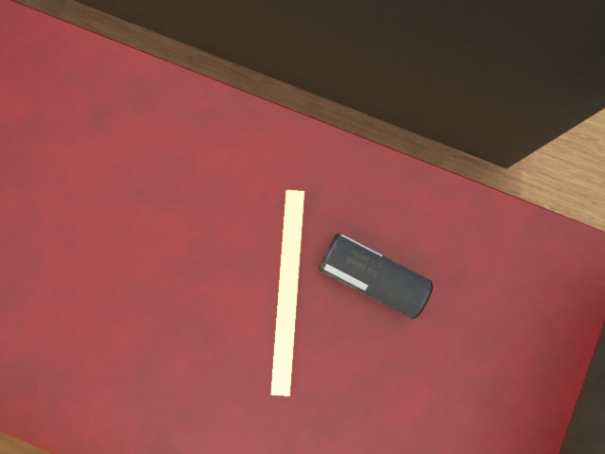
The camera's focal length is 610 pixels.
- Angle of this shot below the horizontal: 84 degrees
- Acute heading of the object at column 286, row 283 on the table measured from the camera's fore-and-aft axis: 5 degrees
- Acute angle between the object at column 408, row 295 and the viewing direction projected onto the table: 62 degrees
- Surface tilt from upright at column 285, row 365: 90 degrees
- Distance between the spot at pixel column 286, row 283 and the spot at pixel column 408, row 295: 14.9 cm
